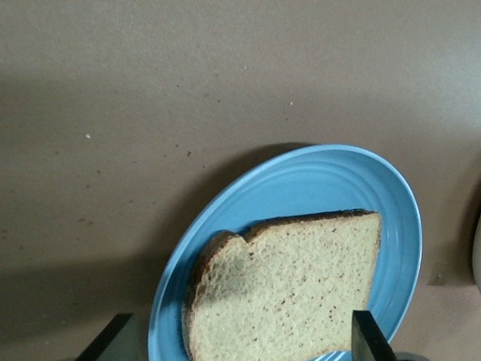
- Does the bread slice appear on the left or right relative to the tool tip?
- Right
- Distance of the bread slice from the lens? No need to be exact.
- 228 millimeters
